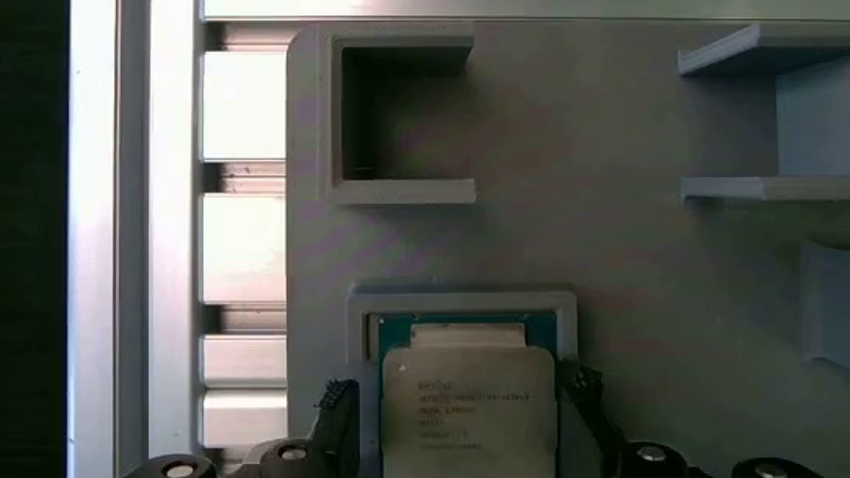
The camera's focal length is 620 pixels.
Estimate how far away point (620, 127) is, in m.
0.17
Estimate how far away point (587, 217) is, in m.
0.17
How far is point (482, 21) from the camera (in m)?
0.18
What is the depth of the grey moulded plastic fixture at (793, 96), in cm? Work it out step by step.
True size ≈ 3.7 cm
Edges: (792, 28), (797, 200)
Apparent size = √((797 − 792)² + (200 − 28)²) = 172 px
Depth = focal length × true size ÷ apparent size = 620 × 3.7 ÷ 172 = 13.3 cm
